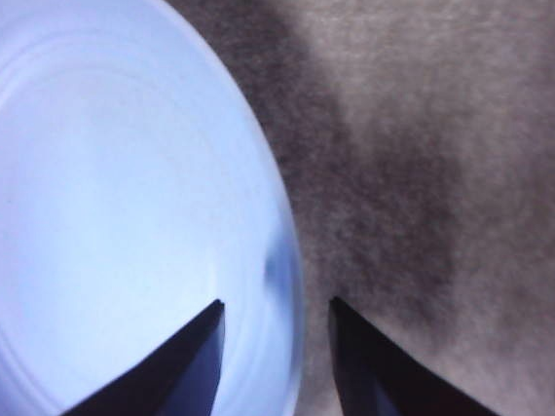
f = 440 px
viewer distance to the spot at pixel (x=506, y=239) (cm): 11.0
the spot at pixel (x=303, y=132) distance from lens (cm): 12.9
camera range to the spot at pixel (x=57, y=407) (cm): 17.5
